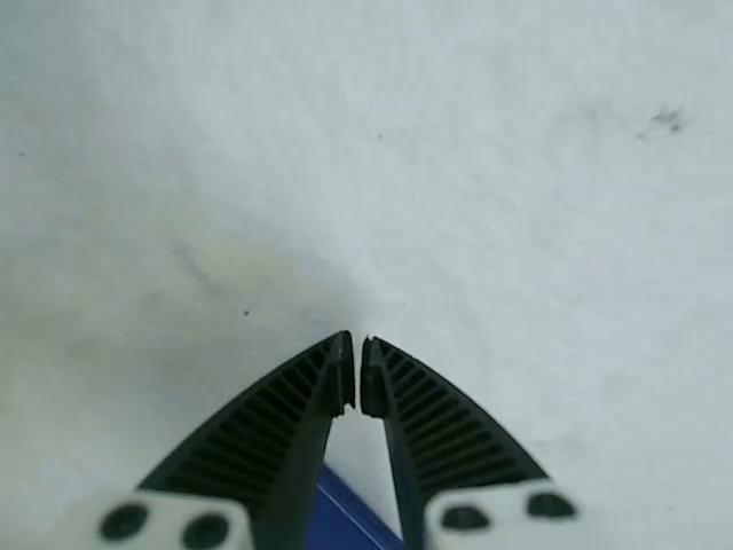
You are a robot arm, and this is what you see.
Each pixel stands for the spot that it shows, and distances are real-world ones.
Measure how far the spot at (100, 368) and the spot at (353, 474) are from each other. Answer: 7.9 centimetres
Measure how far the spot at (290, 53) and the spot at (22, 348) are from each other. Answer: 10.6 centimetres
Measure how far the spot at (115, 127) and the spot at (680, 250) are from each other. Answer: 14.6 centimetres
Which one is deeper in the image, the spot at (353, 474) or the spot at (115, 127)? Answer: The spot at (353, 474)
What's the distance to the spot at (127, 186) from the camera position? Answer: 12.9 centimetres
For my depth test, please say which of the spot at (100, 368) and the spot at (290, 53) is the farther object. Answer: The spot at (100, 368)
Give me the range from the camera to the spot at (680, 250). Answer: 13.7 centimetres
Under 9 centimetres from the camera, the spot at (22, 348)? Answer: No
